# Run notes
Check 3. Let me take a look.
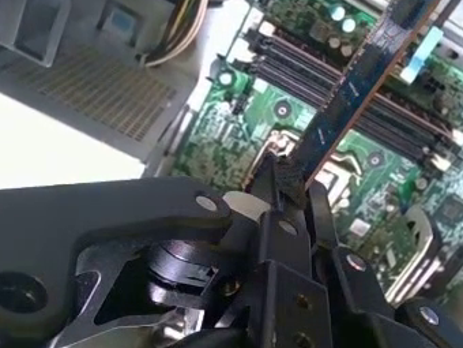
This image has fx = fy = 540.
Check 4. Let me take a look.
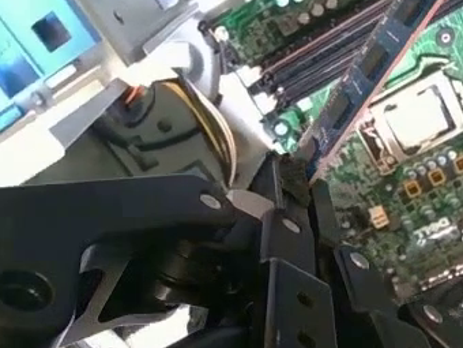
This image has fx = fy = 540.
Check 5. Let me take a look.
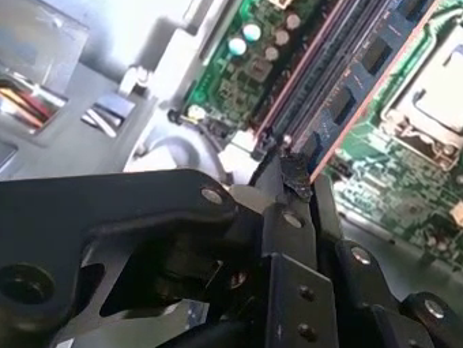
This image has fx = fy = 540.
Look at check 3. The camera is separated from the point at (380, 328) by 9.3 centimetres.
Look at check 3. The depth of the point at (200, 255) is 10.9 centimetres.
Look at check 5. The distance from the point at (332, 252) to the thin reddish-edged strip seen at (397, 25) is 7.0 centimetres.
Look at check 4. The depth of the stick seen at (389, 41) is 14.9 centimetres.
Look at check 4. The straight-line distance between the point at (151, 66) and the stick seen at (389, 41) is 12.1 centimetres.
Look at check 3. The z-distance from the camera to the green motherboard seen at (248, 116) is 37.6 centimetres.
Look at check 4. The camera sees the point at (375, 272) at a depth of 12.0 centimetres.
